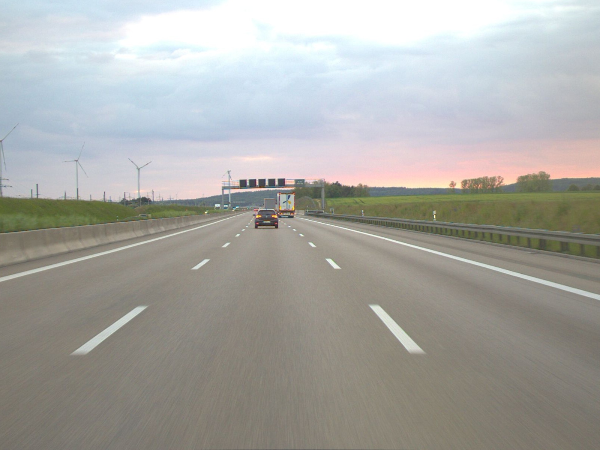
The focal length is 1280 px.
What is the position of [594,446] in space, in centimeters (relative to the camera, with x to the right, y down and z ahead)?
(190, 142, 830)

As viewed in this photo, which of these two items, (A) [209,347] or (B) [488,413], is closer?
(B) [488,413]

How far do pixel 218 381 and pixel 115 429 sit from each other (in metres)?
2.57

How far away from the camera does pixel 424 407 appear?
32.5ft

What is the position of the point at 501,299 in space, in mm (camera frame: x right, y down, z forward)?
(3325, 1214, 21210)

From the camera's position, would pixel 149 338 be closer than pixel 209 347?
No

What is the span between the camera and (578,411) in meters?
9.72

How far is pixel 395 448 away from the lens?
8.21 m

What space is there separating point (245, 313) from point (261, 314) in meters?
0.29

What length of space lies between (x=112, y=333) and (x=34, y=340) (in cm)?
118

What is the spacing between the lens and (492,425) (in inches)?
355

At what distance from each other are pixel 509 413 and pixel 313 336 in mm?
5616

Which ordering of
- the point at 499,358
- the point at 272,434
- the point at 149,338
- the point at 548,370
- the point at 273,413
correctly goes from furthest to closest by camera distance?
the point at 149,338, the point at 499,358, the point at 548,370, the point at 273,413, the point at 272,434

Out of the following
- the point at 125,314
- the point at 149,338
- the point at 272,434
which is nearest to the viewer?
the point at 272,434

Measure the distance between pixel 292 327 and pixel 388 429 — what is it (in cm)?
726

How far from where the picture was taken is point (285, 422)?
30.1 feet

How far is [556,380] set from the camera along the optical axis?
11466 mm

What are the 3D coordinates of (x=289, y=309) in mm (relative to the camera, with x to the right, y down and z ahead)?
(-150, 1239, 18851)

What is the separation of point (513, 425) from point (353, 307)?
10182 millimetres

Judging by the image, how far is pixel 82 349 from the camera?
13493mm

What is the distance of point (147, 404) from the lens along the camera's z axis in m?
9.87

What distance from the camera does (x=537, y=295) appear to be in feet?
73.2

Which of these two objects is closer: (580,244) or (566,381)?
(566,381)
